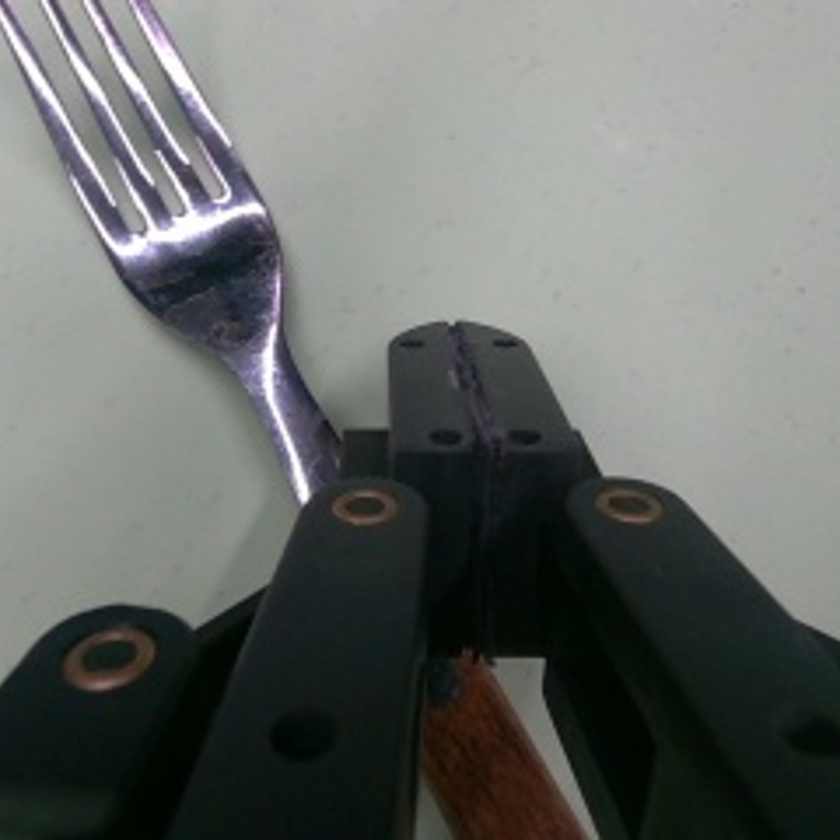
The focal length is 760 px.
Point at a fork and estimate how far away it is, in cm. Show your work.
Pixel: (197, 264)
Edge pixels: (117, 266), (257, 192)
Size in the image = sqrt((257 - 117)**2 + (266 - 192)**2) = 158 px
True size ~ 2.4 cm
Distance = focal length * true size / size in the image = 760 * 2.4 / 158 = 11.5 cm
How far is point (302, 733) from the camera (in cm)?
5.2
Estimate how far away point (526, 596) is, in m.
0.082
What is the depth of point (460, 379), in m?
0.094
